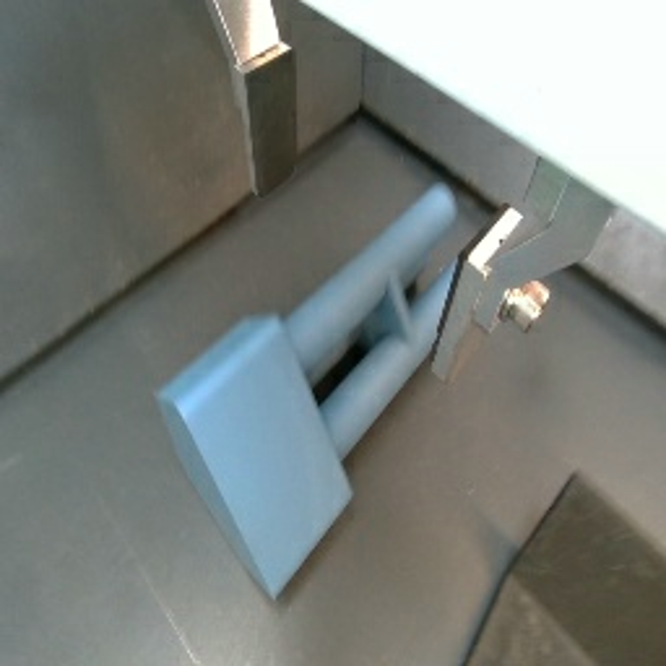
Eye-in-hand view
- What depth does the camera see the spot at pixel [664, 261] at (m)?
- About 0.224 m from the camera.
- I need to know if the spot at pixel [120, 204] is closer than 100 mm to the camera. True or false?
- False
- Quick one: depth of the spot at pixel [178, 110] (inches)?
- That's 9.0 in.
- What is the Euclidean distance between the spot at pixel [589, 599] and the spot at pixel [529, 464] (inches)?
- Somewhere around 2.0 in.
